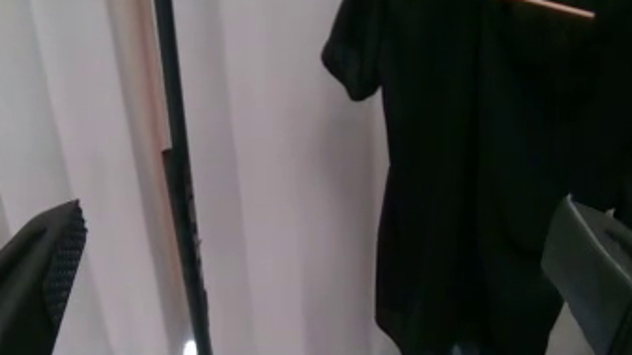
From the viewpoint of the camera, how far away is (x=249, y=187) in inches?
46.75

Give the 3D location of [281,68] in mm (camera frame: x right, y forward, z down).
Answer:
(-65, 1101, -192)

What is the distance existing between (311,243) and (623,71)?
0.695m

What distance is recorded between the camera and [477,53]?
766 millimetres

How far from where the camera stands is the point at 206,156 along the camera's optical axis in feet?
3.838

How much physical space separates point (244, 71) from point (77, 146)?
357mm

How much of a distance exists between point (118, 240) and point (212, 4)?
0.518 metres

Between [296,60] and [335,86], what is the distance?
0.274ft

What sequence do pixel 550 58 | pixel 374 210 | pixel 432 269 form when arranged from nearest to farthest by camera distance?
pixel 550 58 < pixel 432 269 < pixel 374 210

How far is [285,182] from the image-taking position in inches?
46.32

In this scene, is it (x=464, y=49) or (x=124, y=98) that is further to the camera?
(x=124, y=98)

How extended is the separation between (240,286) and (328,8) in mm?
592

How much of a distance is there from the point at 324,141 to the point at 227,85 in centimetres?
20.5

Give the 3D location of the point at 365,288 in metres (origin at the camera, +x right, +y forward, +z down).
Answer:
(0.099, 1.261, 0.232)

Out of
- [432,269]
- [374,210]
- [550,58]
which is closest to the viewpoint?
[550,58]

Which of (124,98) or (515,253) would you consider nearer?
(515,253)

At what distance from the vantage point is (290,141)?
1.147 meters

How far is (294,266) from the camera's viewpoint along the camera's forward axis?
123.7 cm

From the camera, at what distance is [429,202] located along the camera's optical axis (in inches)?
34.46

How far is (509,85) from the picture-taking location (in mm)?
738

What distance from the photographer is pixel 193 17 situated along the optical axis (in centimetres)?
107.3

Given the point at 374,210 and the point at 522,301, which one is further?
the point at 374,210

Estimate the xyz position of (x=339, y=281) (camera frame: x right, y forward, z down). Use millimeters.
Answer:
(44, 1250, 215)
